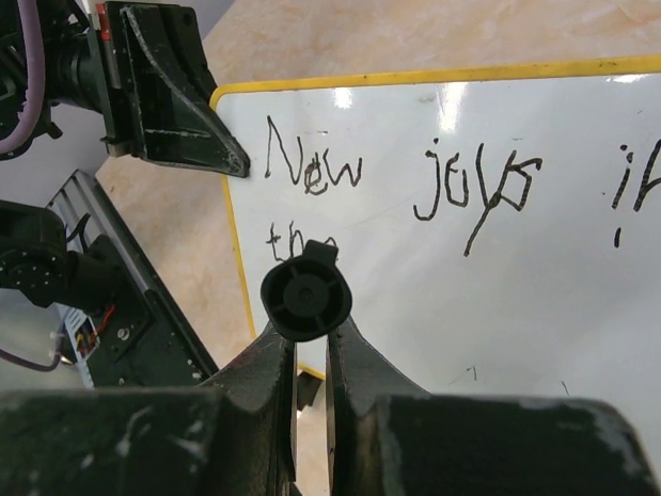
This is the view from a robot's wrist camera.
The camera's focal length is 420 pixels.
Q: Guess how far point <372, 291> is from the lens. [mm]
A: ~265 millimetres
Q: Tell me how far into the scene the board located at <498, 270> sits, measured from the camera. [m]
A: ~0.221 metres
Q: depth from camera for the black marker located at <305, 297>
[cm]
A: ~8.9 centimetres
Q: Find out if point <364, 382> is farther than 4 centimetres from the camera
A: yep
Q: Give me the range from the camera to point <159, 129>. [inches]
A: ~11.5 inches
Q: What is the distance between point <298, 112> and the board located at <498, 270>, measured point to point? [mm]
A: ~149 millimetres
